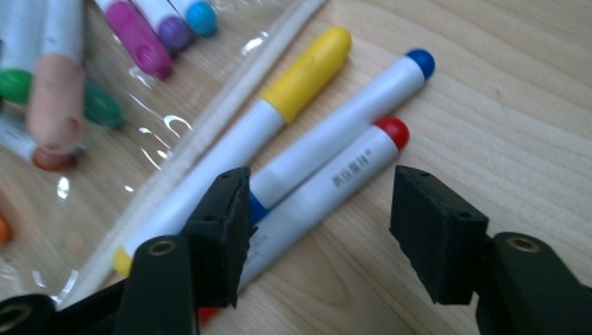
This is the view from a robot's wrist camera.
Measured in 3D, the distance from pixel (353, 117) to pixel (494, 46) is 0.072 m.
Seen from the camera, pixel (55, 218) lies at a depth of 0.142 m.
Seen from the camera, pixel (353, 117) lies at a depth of 0.117 m.
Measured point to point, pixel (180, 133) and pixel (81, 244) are 0.067 m apart.
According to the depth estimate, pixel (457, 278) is 0.069 m from the camera.
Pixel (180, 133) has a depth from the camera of 0.143 m.
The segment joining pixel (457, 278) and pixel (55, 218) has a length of 0.167 m.
